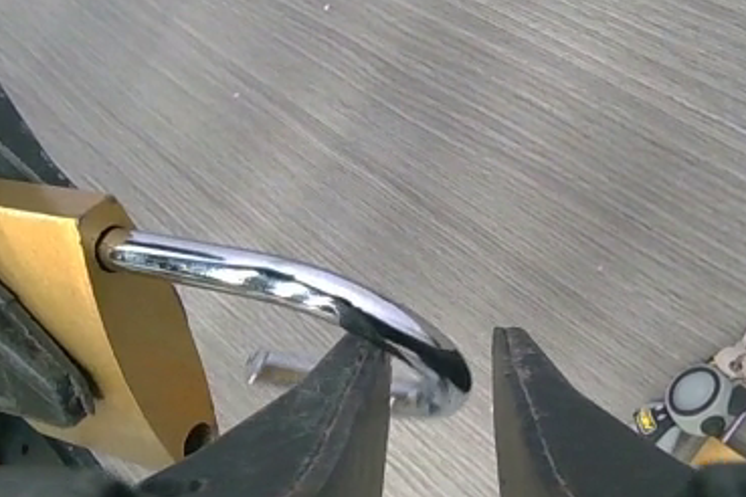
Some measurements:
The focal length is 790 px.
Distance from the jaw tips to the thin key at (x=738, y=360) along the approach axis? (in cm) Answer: Estimated 7.9cm.
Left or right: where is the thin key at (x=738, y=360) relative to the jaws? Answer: Hmm, right.
